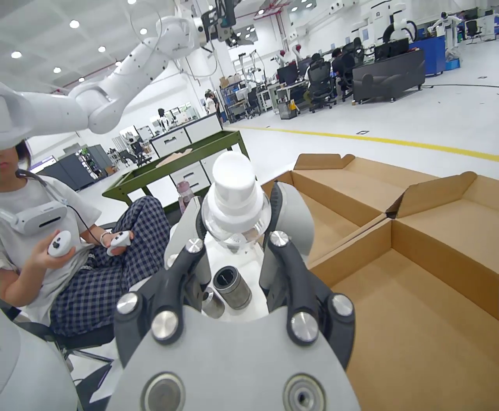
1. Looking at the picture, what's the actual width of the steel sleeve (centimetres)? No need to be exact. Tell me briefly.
5 cm, roughly.
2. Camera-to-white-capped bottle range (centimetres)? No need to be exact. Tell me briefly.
I'd estimate 8 cm.
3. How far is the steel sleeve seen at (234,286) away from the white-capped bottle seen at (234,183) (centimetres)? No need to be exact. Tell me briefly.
Around 29 cm.
